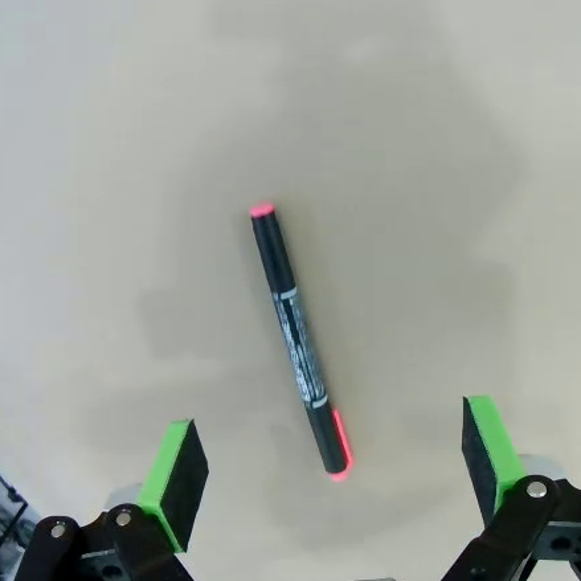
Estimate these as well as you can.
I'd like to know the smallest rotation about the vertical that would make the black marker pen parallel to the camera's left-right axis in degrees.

75 deg

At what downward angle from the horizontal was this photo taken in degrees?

65 deg

